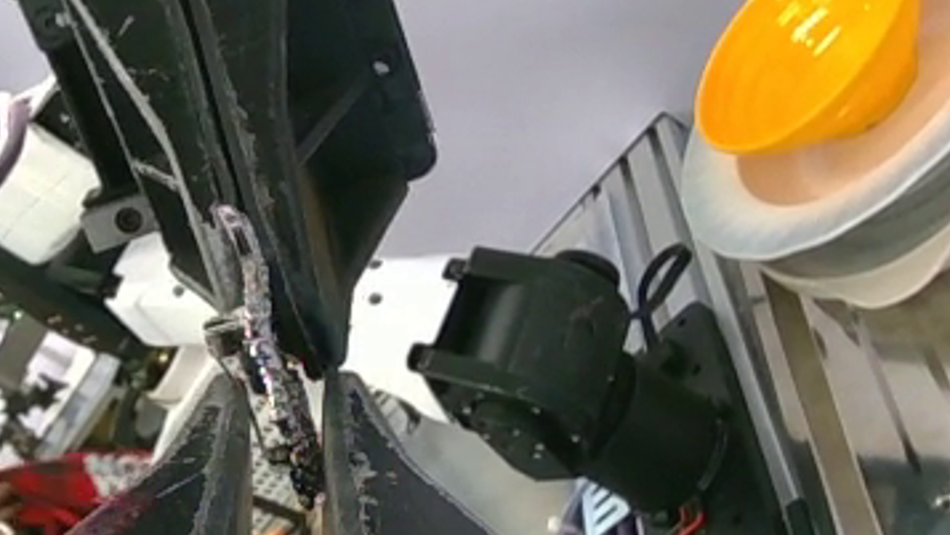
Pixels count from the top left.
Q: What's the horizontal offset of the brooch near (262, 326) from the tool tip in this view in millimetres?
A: left: 5
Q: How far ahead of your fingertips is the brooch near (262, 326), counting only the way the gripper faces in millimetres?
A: 7
